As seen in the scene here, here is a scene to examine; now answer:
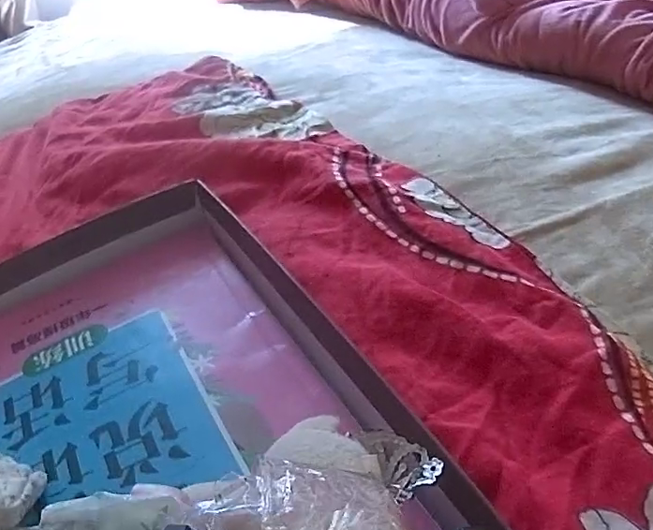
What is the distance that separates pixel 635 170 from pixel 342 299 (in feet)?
0.834

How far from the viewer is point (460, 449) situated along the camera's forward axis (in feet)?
0.673

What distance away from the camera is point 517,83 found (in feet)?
1.786

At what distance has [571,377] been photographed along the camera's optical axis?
219 mm

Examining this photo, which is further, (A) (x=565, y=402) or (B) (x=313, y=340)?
(B) (x=313, y=340)

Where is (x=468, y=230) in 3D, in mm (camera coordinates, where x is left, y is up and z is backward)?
(-77, 20, -309)

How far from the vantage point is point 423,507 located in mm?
174

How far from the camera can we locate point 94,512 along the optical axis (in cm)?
13.6

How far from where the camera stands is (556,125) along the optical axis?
448mm

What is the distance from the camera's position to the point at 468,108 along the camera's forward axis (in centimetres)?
49.2

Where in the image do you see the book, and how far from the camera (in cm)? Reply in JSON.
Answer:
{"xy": [117, 395], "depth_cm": 25.1}

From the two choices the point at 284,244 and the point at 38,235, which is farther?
the point at 38,235

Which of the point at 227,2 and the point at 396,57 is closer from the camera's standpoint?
the point at 396,57

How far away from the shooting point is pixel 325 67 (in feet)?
2.109

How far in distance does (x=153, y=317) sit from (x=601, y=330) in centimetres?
22.1

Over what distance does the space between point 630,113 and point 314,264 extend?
14.08 inches

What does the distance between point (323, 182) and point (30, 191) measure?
281 mm

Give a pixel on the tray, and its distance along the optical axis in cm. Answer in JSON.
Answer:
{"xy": [248, 236], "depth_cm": 29.4}

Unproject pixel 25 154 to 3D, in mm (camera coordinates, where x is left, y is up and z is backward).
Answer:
(310, 129, -544)

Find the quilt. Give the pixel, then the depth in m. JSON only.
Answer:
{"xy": [623, 2], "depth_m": 0.513}
